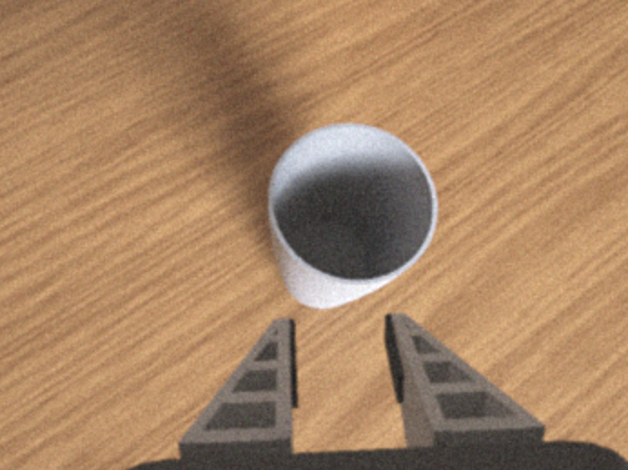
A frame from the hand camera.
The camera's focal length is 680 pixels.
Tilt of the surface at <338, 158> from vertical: 5 deg
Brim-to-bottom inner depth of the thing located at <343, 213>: 7 centimeters
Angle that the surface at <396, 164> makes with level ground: 86 deg
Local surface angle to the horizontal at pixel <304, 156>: 86 deg
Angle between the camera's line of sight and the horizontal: 72 deg
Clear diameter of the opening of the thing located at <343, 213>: 5 centimeters
